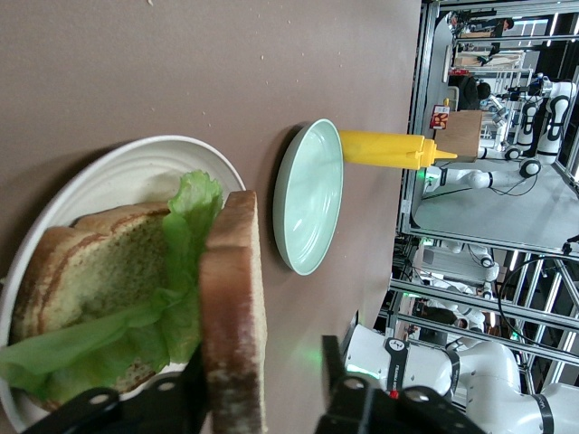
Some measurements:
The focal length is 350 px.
the bread slice from gripper fingertips (cm): 10.1
fingertip-to-green lettuce leaf displacement (cm): left: 6.0, up: 2.6 and forward: 5.1
